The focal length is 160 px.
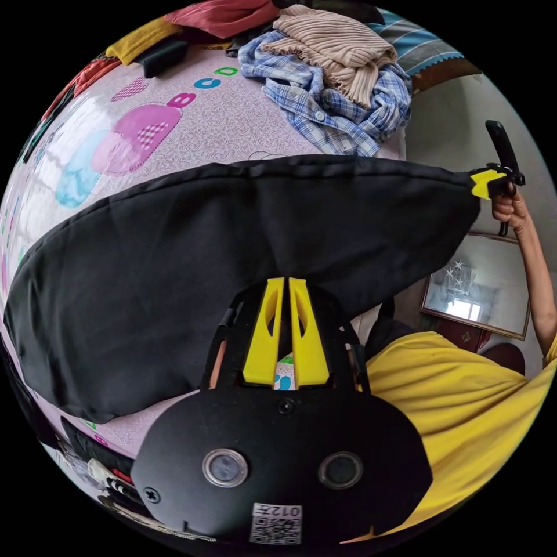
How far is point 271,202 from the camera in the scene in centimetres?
15.4

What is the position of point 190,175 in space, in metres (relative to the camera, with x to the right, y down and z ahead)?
(-0.095, -0.113, 0.133)

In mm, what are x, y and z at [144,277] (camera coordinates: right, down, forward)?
(-144, -7, 136)

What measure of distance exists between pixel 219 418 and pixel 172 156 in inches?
10.10

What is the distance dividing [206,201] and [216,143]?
104mm

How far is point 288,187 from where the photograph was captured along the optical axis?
0.155 meters

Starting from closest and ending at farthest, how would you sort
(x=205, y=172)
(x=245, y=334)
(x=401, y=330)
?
(x=245, y=334), (x=205, y=172), (x=401, y=330)

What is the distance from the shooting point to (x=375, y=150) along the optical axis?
201 millimetres

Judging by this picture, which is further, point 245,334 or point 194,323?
point 194,323

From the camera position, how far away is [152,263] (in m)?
0.141

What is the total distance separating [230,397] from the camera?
0.159ft

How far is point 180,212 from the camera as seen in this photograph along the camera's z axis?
0.461 feet

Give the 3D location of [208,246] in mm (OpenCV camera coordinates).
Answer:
(-69, -35, 145)

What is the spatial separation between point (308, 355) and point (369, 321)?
0.230 m

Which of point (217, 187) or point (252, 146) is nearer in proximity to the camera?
point (217, 187)

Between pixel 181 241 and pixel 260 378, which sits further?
pixel 181 241

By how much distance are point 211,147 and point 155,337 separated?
0.241m

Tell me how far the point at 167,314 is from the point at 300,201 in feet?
0.603

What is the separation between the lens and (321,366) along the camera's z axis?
66 mm

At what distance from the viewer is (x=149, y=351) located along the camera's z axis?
0.139m

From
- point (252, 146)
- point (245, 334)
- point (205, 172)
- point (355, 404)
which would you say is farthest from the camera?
point (252, 146)

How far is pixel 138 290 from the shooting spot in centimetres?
13.3
